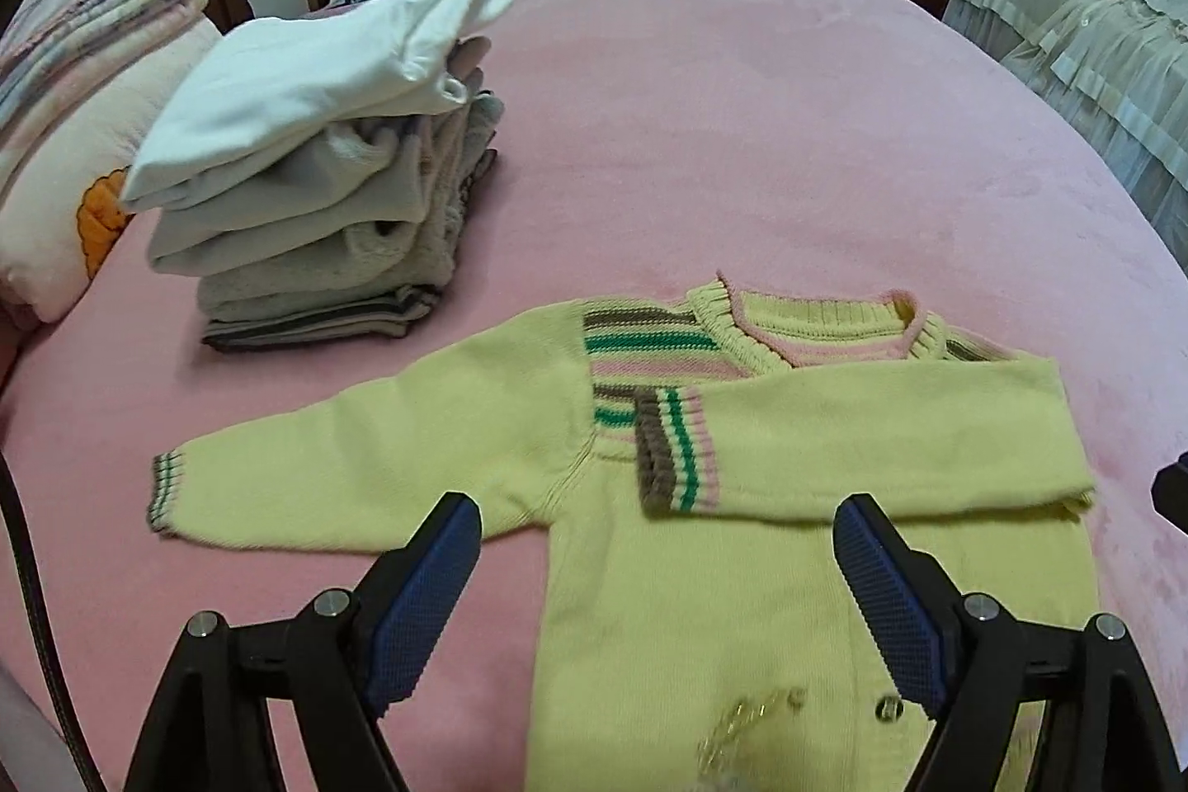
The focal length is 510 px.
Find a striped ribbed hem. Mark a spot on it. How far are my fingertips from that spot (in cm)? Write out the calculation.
Where the fingertips would meet: pixel (650, 498), depth ≈ 13.1 cm
Striped ribbed hem: pixel (675, 447), depth ≈ 24.5 cm
Ahead = object depth − fingertip depth = 24.5 − 13.1 = 11.4 cm
Right of the fingertips ≈ 1.2 cm
Down from the fingertips ≈ 0.5 cm
Distance = √(ahead² + right² + down²) = √(11.4² + 1.2² + 0.5²) = 11.5 cm
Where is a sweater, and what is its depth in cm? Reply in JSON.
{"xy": [716, 719], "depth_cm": 17.4}
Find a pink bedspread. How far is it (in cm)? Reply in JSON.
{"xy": [770, 127], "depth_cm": 45.2}
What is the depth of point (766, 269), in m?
0.334
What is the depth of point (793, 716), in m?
0.174
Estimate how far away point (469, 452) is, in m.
0.253
